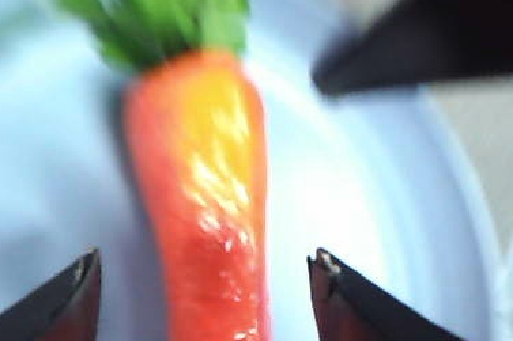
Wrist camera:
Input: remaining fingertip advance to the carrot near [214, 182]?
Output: 6.9 cm
